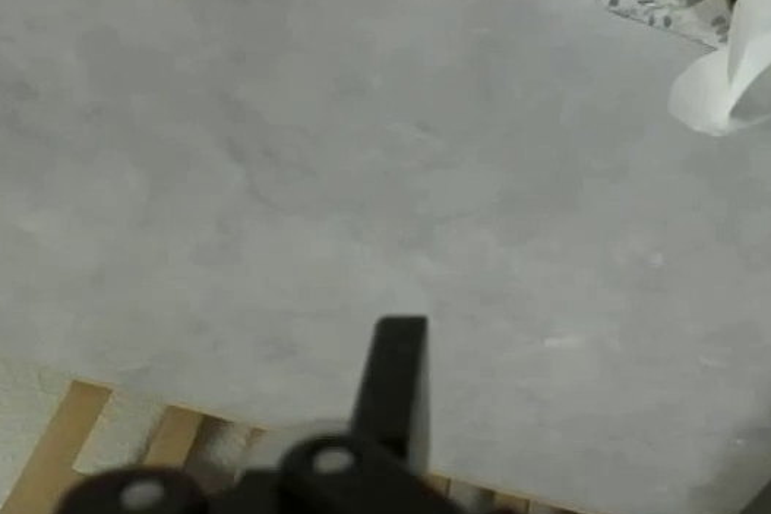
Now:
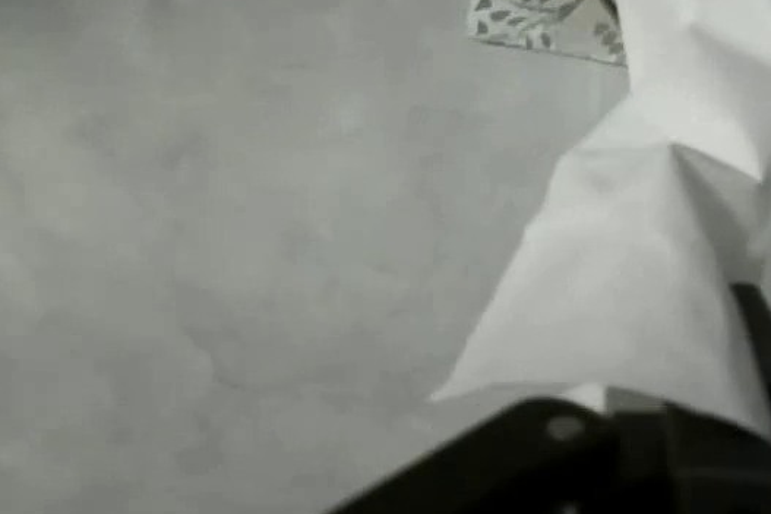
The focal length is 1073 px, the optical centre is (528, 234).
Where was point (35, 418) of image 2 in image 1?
[68, 194]
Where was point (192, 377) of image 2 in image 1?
[225, 185]
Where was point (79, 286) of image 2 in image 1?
[134, 87]
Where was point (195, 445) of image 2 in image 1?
[214, 244]
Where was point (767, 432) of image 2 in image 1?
on the gripper
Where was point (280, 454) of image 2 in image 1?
[292, 265]
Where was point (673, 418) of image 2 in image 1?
on the gripper
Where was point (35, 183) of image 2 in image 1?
out of view
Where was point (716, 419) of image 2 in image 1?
on the gripper
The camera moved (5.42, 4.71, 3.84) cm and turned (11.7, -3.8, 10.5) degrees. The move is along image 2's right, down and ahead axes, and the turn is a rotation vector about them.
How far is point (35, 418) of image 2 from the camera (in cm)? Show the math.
In image 1: (68, 194)
Lens distortion: small
With the camera's turn undone = (68, 194) rotated by (-11.7, 3.8, -10.5) degrees = (162, 490)
Shift in x = 162 - 35 = 127 px
Pixels from centre = 162 - 528 = -366 px
Depth = (focal length * move right - pixels from centre * move ahead) / shift = (1073 * 5.42 - (-366) * 3.84) / 127 = (5815.66 - (-1405.44)) / 127 = 7221.1 / 127 = 56.9 cm
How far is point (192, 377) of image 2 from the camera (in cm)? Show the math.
In image 1: (225, 185)
Lens distortion: small
With the camera's turn undone = (225, 185) rotated by (-11.7, 3.8, -10.5) degrees = (312, 453)
Shift in x = 312 - 192 = 120 px
Pixels from centre = 312 - 528 = -216 px
Depth = (focal length * move right - pixels from centre * move ahead) / shift = (1073 * 5.42 - (-216) * 3.84) / 120 = (5815.66 - (-829.44)) / 120 = 6645.1 / 120 = 55.4 cm
